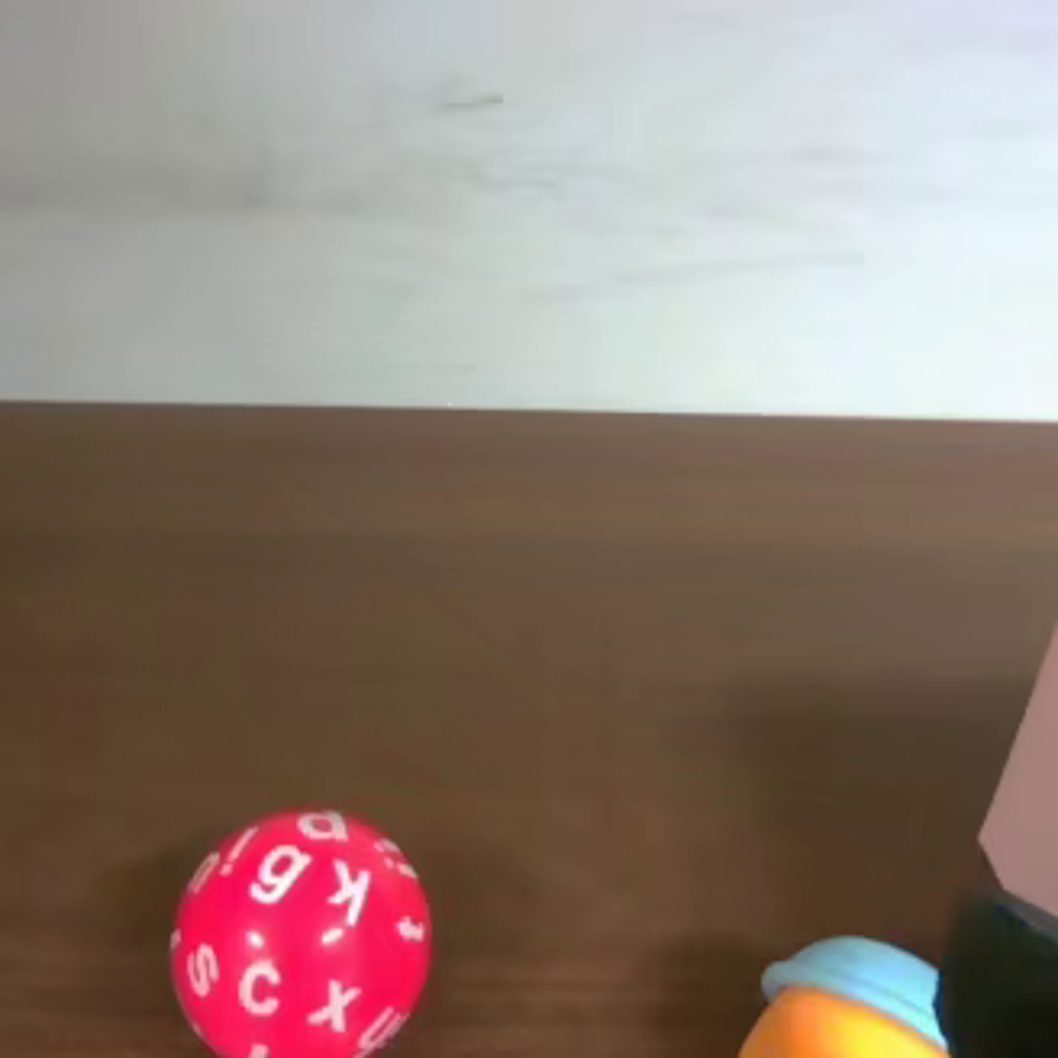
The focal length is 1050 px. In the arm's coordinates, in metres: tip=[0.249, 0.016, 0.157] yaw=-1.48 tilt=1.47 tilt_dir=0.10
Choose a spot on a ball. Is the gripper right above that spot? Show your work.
Ball: pixel (304, 914)
Where the gripper would land: below the picture
Gap right in the picture: about -0.034 m
Gap up in the picture: about 0.100 m
Picture right, in the arm's axes = (cos(yaw), sin(yaw)) = (cos(-1.48), sin(-1.48)) = (0.091, -0.996)
Picture up, in the arm's axes = (-sin(yaw), cos(yaw)) = (0.996, 0.091)
Move = gap right * picture right + gap up * picture up = -0.034 * (0.091, -0.996) + 0.100 * (0.996, 0.091) = (0.097, 0.043) m
New position = tip + move = (0.249, 0.016) + (0.097, 0.043) = (0.346, 0.059) m
Distance to move = sqrt(0.097^2 + 0.043^2) = 0.106 m
Lined up (within 0.02 m)? 0.106 >= 0.02, so no
